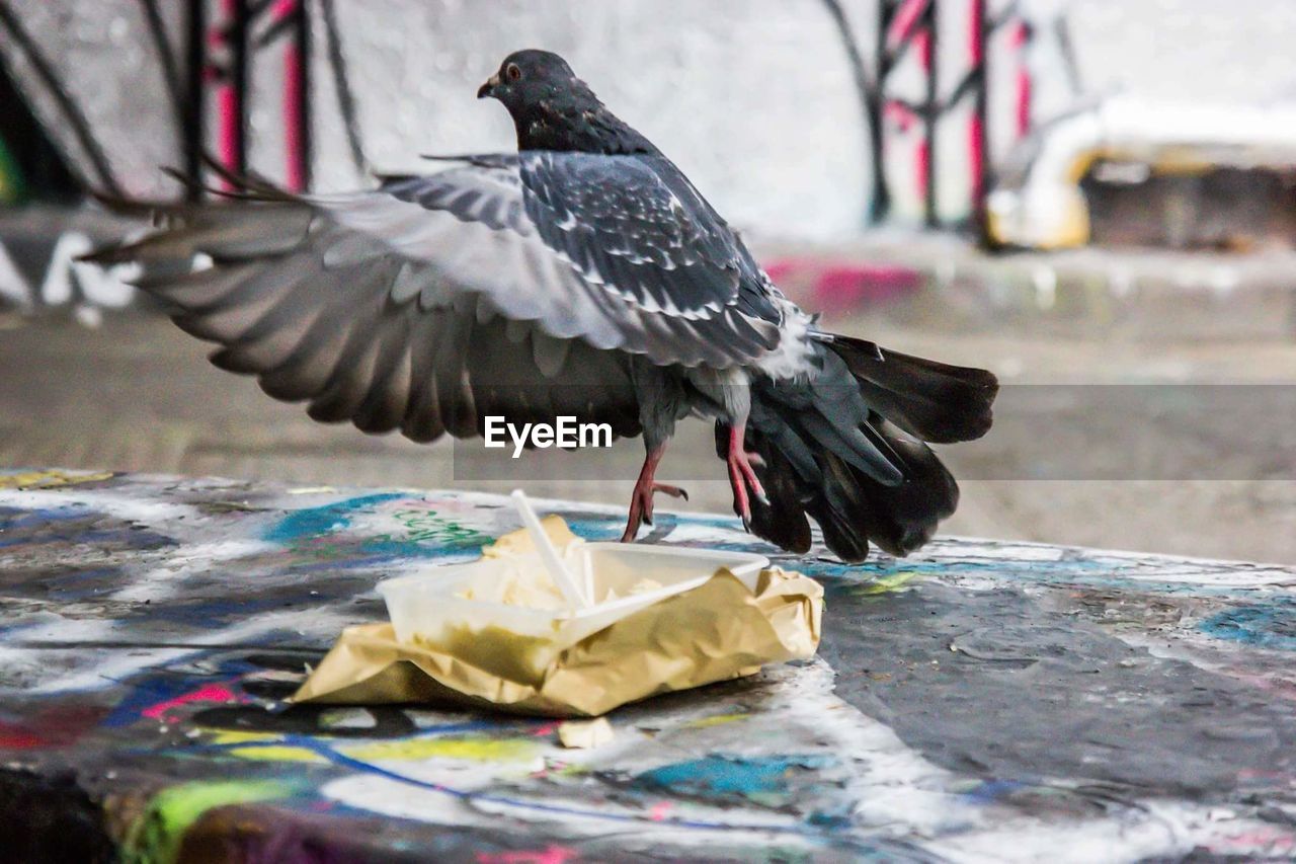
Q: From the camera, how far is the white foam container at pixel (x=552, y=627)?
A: 933 mm
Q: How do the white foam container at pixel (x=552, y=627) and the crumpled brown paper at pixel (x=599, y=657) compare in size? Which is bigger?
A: the crumpled brown paper
